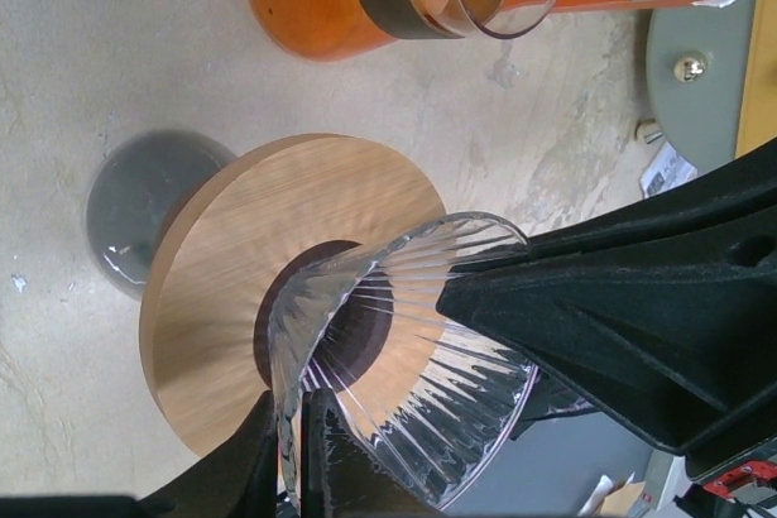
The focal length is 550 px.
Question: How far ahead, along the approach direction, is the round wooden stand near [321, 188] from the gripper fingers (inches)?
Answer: 2.1

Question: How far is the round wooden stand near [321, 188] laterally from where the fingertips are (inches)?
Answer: 0.2 right

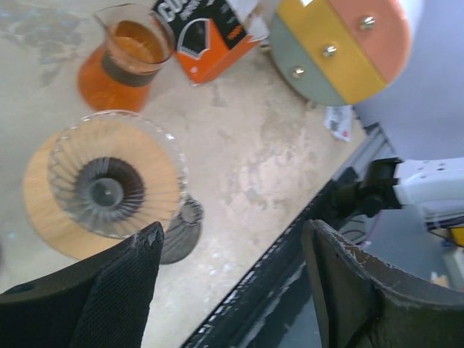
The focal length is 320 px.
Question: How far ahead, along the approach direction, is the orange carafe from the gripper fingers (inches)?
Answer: 9.2

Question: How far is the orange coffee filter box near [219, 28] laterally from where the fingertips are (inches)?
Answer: 1.7 left

